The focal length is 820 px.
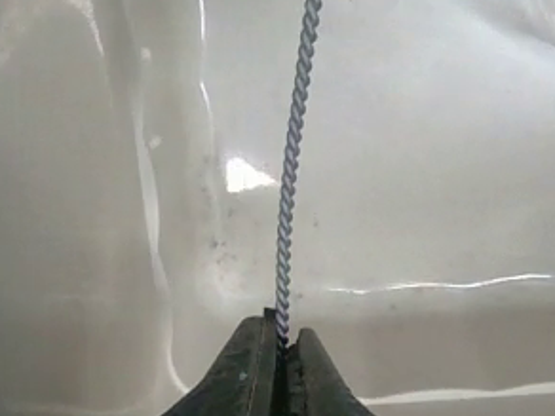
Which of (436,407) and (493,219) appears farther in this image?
(493,219)

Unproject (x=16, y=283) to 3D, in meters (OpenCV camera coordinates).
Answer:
(-0.039, 0.012, 0.124)

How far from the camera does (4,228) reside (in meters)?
0.121

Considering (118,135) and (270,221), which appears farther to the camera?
(270,221)

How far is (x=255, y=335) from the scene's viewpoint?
0.439 feet

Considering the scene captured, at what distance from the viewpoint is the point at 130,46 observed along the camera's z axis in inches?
8.62

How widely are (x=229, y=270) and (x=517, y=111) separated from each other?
9.8 cm

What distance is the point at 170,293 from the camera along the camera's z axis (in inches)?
9.82

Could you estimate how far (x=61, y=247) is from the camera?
15.4cm

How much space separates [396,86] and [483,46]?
2.6 cm

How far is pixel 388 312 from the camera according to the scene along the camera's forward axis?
0.845 feet

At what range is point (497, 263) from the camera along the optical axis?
255 mm

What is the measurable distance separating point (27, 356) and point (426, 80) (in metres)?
0.145

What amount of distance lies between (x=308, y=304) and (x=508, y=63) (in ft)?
0.308

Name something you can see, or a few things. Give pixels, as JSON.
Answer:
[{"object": "tube brush", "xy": [297, 97]}]

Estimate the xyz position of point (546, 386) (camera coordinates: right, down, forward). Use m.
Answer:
(0.077, 0.051, 0.232)

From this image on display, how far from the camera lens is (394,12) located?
8.81 inches
